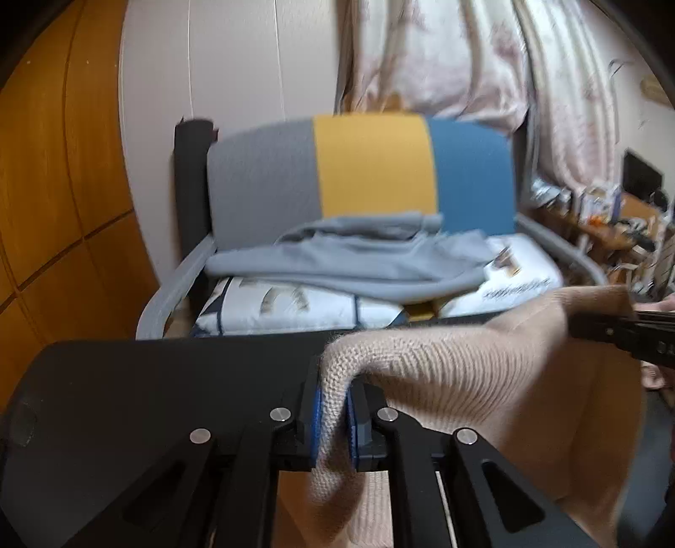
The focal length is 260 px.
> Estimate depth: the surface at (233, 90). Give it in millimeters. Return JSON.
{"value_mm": 764}
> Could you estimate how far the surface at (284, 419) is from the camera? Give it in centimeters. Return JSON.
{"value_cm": 7.0}
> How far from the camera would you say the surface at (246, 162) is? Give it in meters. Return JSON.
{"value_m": 0.743}
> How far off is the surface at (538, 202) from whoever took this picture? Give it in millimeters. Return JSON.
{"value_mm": 933}
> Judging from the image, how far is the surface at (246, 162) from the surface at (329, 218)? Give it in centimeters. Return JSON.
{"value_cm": 34.3}
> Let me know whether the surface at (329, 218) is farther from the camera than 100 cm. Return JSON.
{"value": false}
